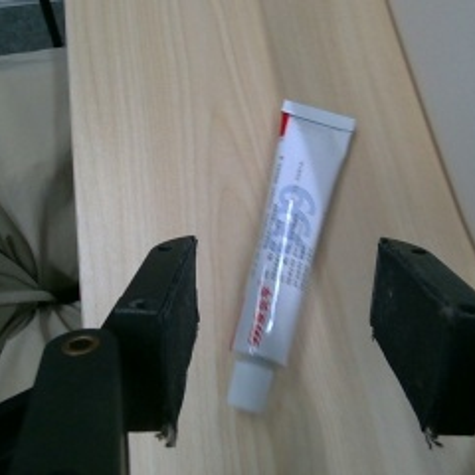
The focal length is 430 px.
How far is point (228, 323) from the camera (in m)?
0.176
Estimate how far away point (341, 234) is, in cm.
18.9
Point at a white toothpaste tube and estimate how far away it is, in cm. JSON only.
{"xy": [317, 131], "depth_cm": 19.5}
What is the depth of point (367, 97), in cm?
21.4
